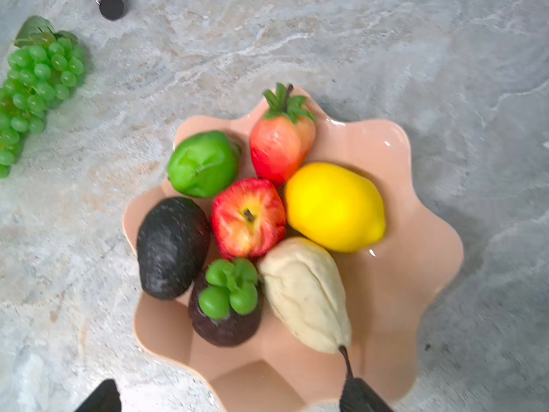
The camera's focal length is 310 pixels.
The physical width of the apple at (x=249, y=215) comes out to 0.06 metres.
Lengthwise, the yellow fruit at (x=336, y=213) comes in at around 0.08 metres.
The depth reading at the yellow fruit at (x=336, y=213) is 0.23 metres.
